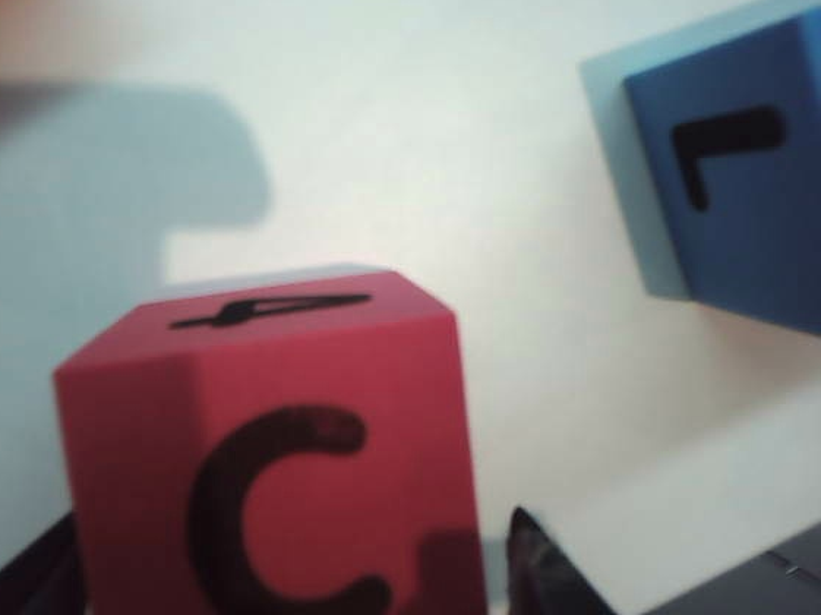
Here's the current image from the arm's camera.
Depth aside, aligning with the blue cube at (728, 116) needs a move of 2.7 in to the right and 1.9 in up.
Along the gripper's pointing direction, the blue cube lies ahead of the fingertips by 1.7 in.
